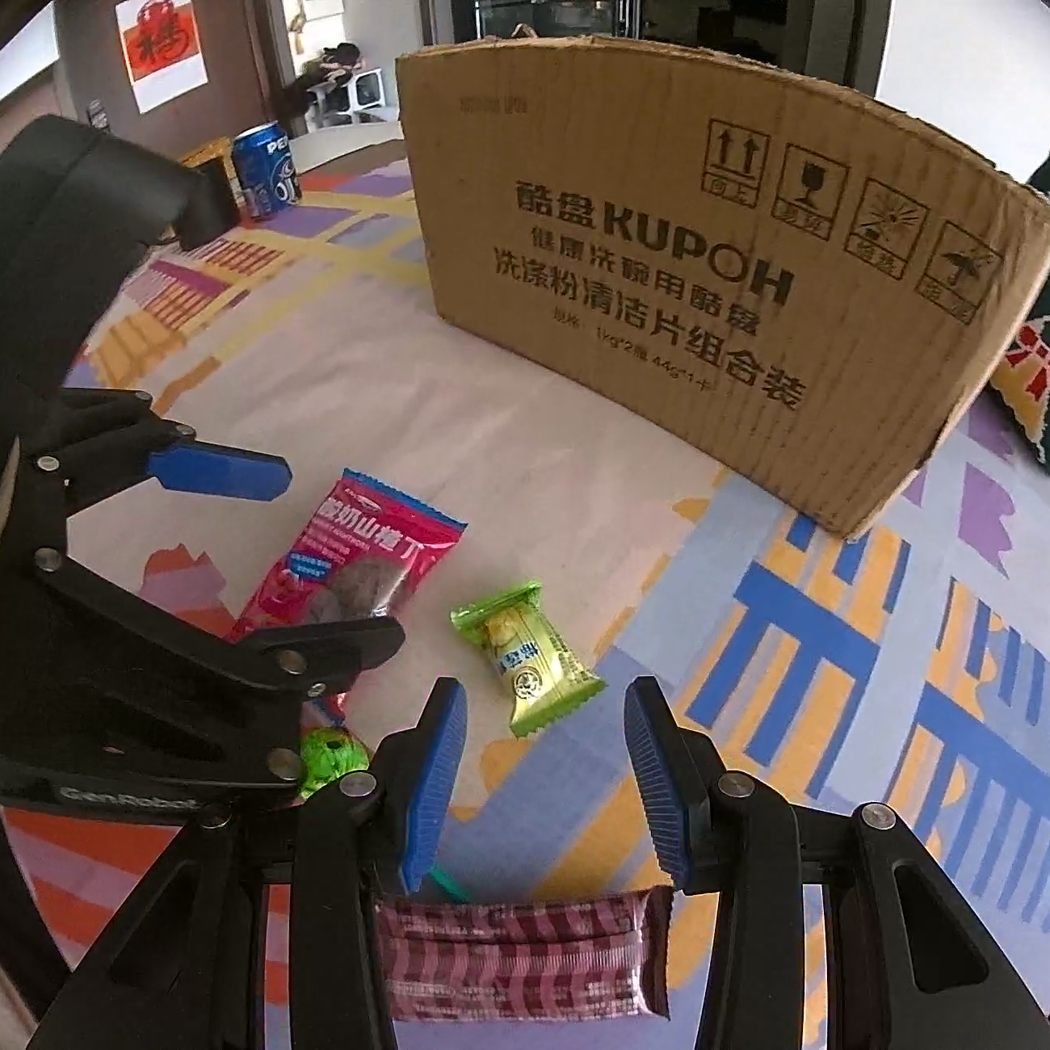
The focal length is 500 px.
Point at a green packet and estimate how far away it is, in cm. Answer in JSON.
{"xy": [539, 669], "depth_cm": 13.8}
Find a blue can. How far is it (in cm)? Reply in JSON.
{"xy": [275, 180], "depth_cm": 34.3}
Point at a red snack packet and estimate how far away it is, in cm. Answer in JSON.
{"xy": [374, 541], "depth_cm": 15.7}
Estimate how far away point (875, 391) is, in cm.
11.5
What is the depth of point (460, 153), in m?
0.139
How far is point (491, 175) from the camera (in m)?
0.142
